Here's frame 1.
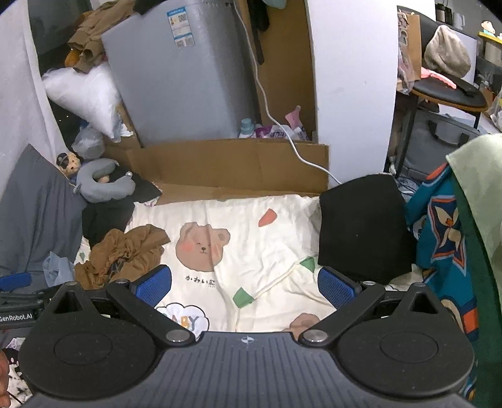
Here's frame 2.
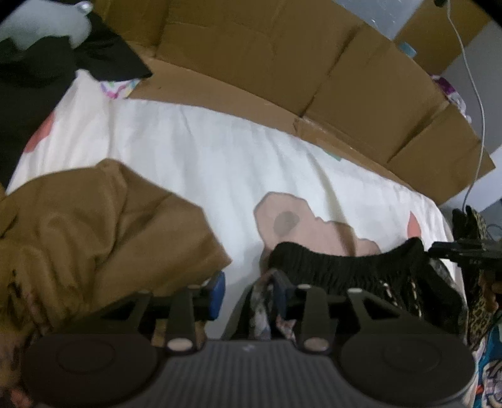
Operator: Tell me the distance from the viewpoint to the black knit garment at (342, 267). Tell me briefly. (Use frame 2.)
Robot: Its depth is about 22.5 cm.
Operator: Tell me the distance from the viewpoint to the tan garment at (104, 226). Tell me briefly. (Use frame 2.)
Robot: I'd estimate 13.6 cm.
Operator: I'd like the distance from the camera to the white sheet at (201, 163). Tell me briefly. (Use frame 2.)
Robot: Somewhere near 23.0 cm.
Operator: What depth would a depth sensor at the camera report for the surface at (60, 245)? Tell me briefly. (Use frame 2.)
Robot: The depth is 11.3 cm.
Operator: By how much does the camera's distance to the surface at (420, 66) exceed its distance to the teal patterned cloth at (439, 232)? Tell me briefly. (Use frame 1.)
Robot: 6.6 cm.
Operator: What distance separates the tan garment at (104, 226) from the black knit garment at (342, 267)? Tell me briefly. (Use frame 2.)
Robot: Approximately 21.9 cm.
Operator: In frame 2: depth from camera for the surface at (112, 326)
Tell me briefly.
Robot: Roughly 6.3 cm.
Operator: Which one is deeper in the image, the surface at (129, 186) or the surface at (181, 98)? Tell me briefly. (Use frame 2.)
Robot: It's the surface at (181, 98).
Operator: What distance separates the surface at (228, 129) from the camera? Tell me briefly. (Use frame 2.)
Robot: 26.7 cm, roughly.
